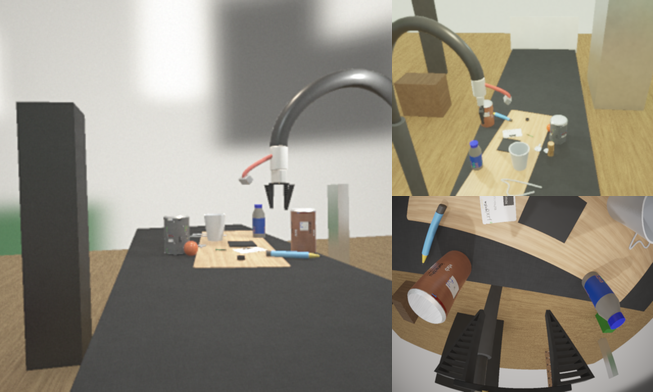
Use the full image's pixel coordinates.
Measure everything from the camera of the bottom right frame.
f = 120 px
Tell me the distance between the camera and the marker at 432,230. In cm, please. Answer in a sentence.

That's 14.4 centimeters.

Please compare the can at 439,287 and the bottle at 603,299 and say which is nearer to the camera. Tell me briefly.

The can, by the look of it.

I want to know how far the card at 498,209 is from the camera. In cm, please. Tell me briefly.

Roughly 14.7 centimeters from the viewpoint.

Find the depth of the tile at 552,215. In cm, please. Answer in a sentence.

The tile at 552,215 sits about 14.9 centimeters away.

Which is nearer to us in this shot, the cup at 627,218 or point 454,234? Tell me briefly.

The cup at 627,218, it seems.

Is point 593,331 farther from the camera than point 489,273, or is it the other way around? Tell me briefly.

Probably point 593,331.

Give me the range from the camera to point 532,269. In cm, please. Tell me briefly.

About 22.3 centimeters from the camera.

